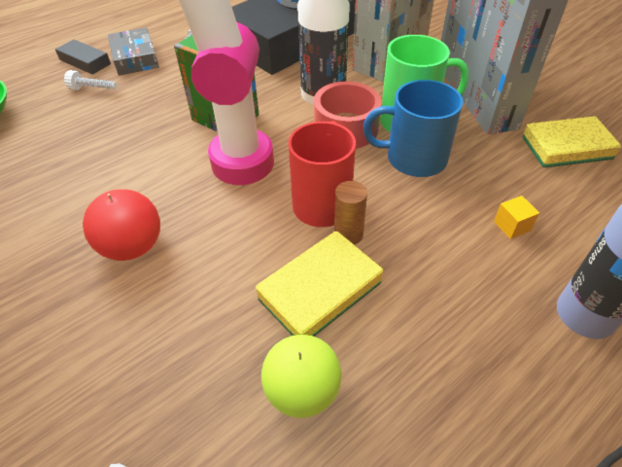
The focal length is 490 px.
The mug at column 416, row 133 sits 59.6cm from the camera.
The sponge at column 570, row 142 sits 64.9cm from the camera.
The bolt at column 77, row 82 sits 77.2cm from the camera.
